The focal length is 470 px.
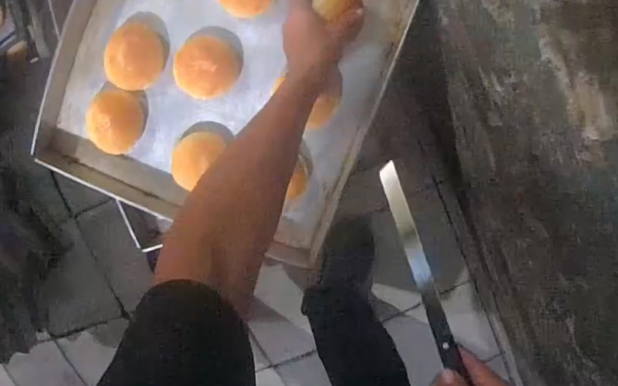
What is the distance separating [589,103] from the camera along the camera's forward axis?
0.354m

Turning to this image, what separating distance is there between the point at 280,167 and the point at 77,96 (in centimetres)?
43.5

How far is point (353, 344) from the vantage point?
837 mm

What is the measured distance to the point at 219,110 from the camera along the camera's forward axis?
0.676m

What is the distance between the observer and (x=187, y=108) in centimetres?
68.0

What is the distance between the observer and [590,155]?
389mm

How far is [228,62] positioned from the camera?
2.101 feet

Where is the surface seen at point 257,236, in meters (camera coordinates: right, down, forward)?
(-0.044, 0.038, 0.406)

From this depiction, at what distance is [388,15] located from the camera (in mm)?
644

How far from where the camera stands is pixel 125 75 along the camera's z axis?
615mm

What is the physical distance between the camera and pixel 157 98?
678 millimetres

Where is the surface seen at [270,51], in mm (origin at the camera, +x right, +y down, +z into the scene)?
(-58, -205, 665)

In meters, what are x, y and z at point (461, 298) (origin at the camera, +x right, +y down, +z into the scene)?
(0.429, 0.316, 1.279)
